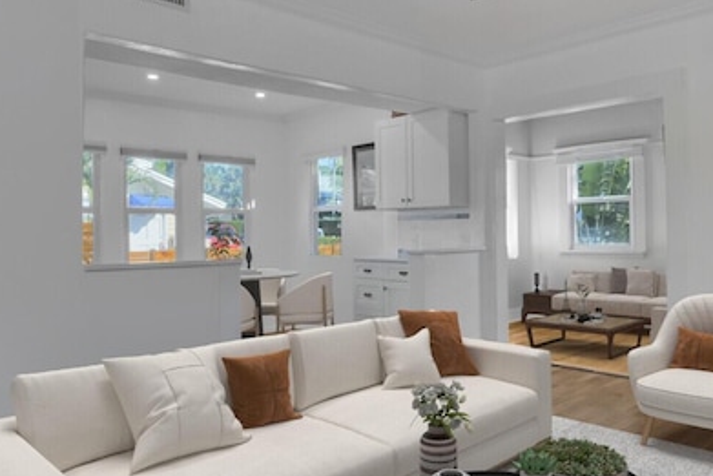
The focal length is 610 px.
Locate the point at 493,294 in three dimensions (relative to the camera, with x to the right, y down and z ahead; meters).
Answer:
(1.34, 0.55, 5.88)

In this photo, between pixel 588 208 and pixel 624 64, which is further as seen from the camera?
pixel 588 208

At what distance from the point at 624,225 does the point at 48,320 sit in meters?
6.60

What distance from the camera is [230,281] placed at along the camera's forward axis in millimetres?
4121

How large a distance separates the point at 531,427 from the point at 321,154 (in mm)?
5629

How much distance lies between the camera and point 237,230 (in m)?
8.45

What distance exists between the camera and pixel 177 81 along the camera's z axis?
6.70m

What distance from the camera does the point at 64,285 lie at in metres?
3.46

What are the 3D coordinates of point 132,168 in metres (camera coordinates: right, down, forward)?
(-2.63, -0.82, 7.55)

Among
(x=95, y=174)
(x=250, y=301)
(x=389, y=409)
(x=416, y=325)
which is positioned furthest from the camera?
(x=95, y=174)

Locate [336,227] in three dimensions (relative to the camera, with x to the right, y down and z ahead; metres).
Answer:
(-0.25, -0.15, 8.24)

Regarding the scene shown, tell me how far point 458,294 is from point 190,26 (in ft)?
11.2

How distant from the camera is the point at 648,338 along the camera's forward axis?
6496mm

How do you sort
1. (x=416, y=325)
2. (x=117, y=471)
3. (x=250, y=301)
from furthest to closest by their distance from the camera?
(x=250, y=301) → (x=416, y=325) → (x=117, y=471)

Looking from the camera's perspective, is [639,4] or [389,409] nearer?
[389,409]

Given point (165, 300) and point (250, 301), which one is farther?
point (250, 301)

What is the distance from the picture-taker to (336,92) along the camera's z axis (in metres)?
4.99

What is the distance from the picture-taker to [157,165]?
7.76 metres

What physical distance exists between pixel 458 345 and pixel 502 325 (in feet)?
8.30

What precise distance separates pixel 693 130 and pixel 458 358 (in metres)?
2.69

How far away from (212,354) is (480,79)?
13.9ft

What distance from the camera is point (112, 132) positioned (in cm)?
730

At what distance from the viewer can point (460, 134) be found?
5.92 metres
